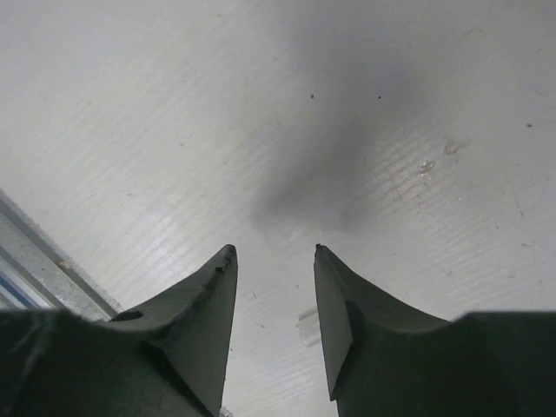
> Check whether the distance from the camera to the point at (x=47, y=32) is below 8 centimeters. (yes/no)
No
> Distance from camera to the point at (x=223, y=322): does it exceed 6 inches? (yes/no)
No
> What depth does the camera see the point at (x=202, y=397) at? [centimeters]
Approximately 8.2 centimeters.
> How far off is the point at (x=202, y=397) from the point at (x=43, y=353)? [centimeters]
Close to 6.0 centimeters.
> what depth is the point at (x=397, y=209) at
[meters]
Close to 0.154 meters.
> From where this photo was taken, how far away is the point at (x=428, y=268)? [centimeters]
Depth: 16.3 centimeters.
